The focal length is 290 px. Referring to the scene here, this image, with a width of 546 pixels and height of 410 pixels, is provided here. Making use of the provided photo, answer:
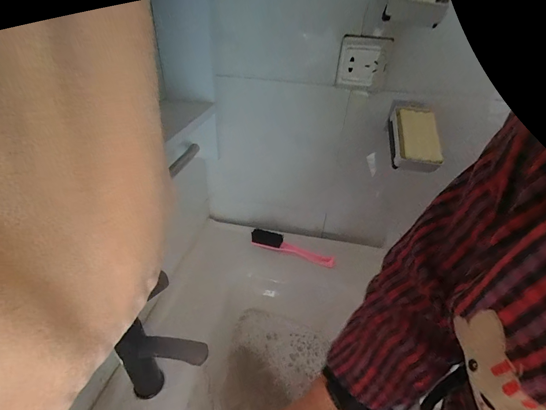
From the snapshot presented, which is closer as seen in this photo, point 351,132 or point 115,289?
point 115,289

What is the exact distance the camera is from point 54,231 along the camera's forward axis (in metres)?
0.166

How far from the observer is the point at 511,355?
191mm

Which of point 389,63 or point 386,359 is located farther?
point 389,63

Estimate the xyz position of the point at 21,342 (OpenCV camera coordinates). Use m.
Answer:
(-0.123, 0.067, 0.140)

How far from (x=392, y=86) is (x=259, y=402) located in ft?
2.080

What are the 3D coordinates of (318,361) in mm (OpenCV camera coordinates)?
(90, 312, 575)

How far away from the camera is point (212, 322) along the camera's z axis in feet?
2.004

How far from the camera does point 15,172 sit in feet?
0.468

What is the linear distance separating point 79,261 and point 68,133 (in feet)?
0.257

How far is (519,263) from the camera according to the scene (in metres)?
0.182

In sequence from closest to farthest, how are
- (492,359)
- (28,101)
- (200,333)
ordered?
1. (28,101)
2. (492,359)
3. (200,333)

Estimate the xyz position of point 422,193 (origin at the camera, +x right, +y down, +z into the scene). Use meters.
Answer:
(0.352, -0.026, 0.679)

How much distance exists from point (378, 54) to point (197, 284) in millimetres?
568

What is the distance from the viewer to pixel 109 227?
0.648 ft

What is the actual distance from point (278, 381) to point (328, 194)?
39.9 cm

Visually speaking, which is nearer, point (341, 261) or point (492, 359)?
point (492, 359)

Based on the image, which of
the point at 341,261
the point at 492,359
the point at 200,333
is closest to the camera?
the point at 492,359

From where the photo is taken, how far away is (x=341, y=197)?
684 mm

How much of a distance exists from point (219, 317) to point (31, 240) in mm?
516

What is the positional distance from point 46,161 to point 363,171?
602 millimetres

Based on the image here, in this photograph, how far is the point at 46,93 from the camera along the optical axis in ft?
0.494

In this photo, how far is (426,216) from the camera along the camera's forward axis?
0.335 metres
